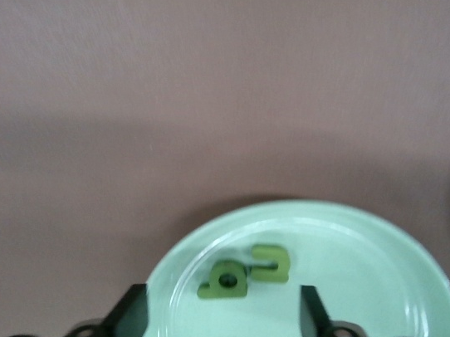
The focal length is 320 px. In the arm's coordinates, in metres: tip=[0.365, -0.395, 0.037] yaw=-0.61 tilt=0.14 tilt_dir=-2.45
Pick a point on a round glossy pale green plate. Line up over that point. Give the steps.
Round glossy pale green plate: at (378, 280)
Spot straight below the gripper: (228, 275)
Gap right in the picture ≈ 0.094 m
Gap up in the picture ≈ -0.007 m
Picture right, in the arm's axes = (cos(yaw), sin(yaw)) = (cos(-0.61), sin(-0.61)) = (0.820, -0.573)
Picture up, in the arm's axes = (-sin(yaw), cos(yaw)) = (0.573, 0.820)
Move = gap right × picture right + gap up × picture up = 0.094 × (0.820, -0.573) + (-0.007) × (0.573, 0.820) = (0.073, -0.060) m
Target = tip + move = (0.365, -0.395) + (0.073, -0.060) = (0.438, -0.455) m
Length of the move = √(0.073² + (-0.060)²) = 0.094 m
Already lined up (within 0.02 m)? 0.094 ≥ 0.02, so no
